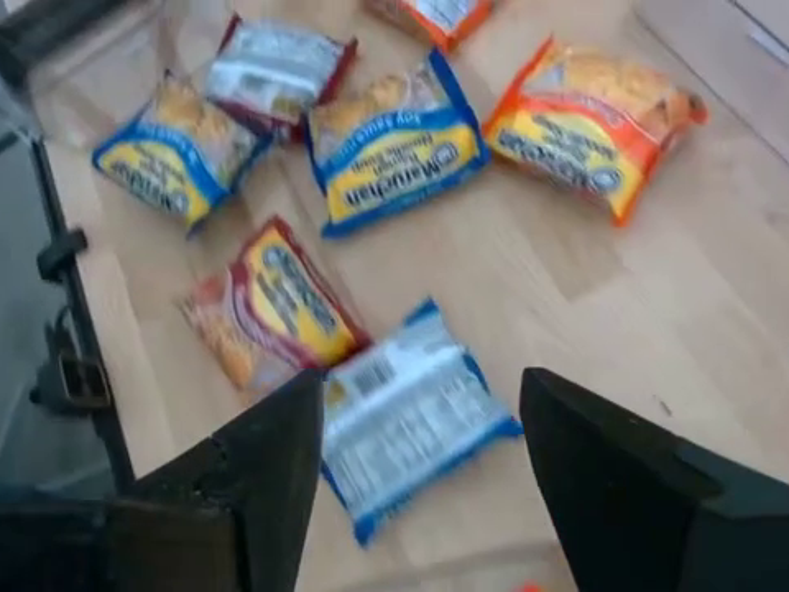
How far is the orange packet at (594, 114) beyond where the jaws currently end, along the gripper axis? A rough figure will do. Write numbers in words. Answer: twelve inches
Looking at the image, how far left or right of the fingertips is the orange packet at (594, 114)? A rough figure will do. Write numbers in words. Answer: right: six inches
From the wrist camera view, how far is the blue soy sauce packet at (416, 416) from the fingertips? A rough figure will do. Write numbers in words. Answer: ten inches
